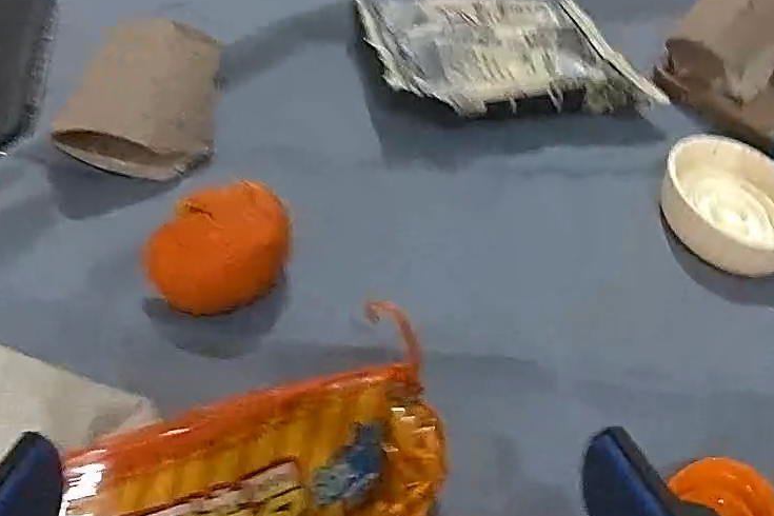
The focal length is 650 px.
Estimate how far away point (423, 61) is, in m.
0.250
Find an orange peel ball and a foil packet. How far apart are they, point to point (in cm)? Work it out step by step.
Orange peel ball: at (217, 247), depth: about 17.8 cm
Foil packet: at (499, 53), depth: about 25.9 cm
Difference across the image: about 13.4 cm
Depth difference = 25.9 - 17.8 = 8.1 cm
Total distance = sqrt(difference across the image^2 + depth difference^2) = sqrt(13.4^2 + 8.1^2) = 15.7 cm
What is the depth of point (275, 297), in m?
0.190
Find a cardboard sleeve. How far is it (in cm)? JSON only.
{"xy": [141, 100], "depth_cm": 21.7}
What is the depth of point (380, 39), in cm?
25.5
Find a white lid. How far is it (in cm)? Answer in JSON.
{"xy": [736, 205], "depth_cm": 20.2}
